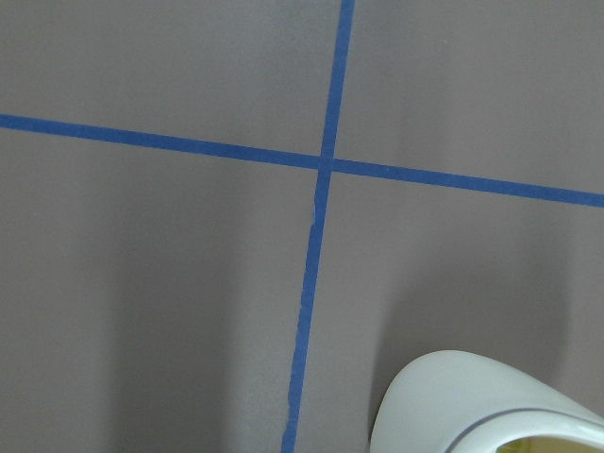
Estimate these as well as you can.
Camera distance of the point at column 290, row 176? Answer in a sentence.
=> Looking through the camera, the point at column 290, row 176 is about 32.9 centimeters away.
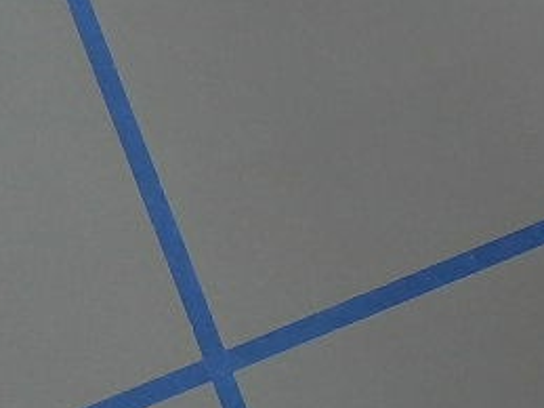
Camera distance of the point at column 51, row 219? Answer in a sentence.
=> Looking through the camera, the point at column 51, row 219 is about 45.7 centimeters away.
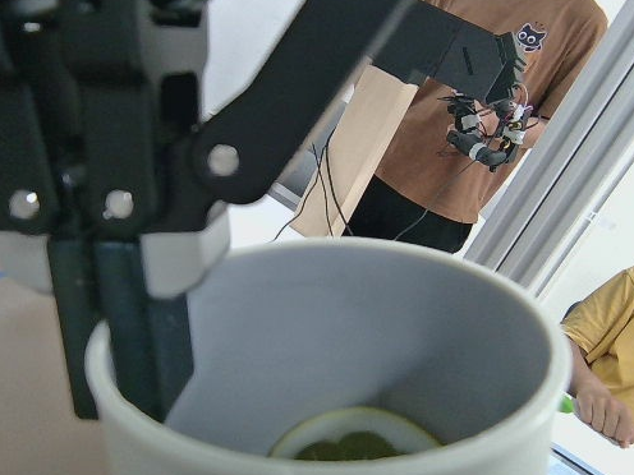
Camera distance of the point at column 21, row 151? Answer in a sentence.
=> Looking through the camera, the point at column 21, row 151 is about 9.5 centimeters away.
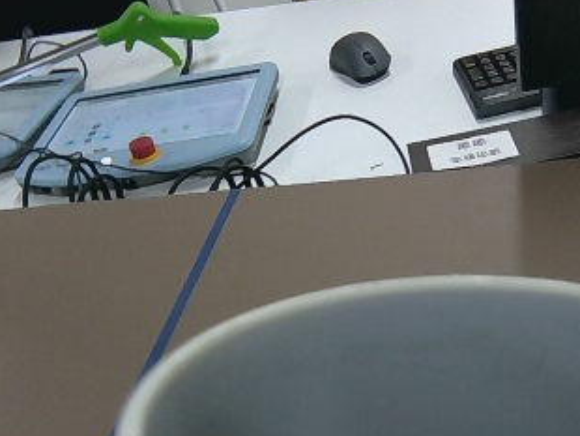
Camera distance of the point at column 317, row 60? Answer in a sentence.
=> Looking through the camera, the point at column 317, row 60 is about 121.4 centimeters away.
